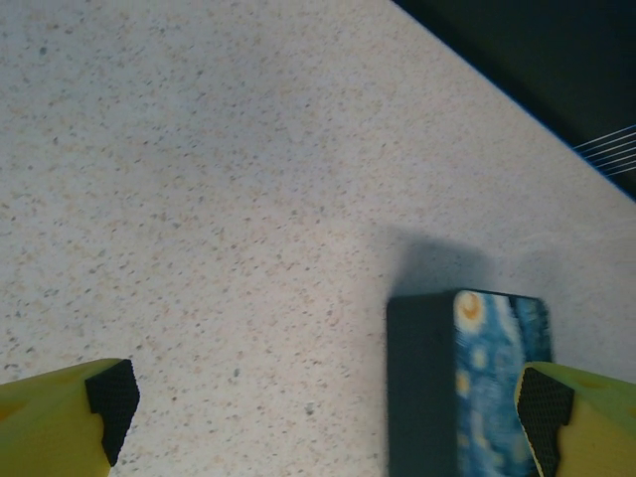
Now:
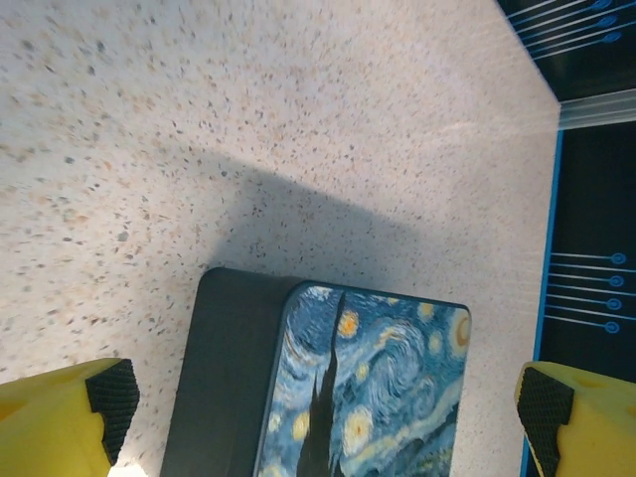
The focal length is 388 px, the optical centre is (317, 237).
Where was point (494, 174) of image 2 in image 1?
[583, 274]
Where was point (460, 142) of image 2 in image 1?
[545, 249]
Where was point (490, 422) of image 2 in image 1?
out of view
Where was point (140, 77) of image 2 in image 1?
[338, 222]
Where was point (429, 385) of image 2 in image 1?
hidden
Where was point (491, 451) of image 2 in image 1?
out of view
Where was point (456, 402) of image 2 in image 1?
hidden
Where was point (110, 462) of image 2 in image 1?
on the gripper
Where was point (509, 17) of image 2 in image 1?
[575, 147]
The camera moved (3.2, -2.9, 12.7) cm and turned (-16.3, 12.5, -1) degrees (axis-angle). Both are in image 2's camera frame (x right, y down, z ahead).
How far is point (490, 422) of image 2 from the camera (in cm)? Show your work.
In image 1: out of view, so can't triangulate
Estimated depth ≈ 50.4 cm
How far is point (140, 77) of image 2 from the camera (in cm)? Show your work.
In image 1: (338, 222)
Lens distortion: small
Corrected for the turn = (338, 222) rotated by (16.3, -12.5, 1) degrees = (252, 105)
Parallax in x = 252 − 140 = 112 px
Pixels from centre = 252 − 317 = -65 px
Depth = (focal length × move right − pixels from centre × move ahead) ÷ parallax = (388 × 3.2 − (-65) × 12.7) ÷ 112 = (1241.6 − (-825.5)) ÷ 112 = 2067.1 ÷ 112 = 18.5 cm
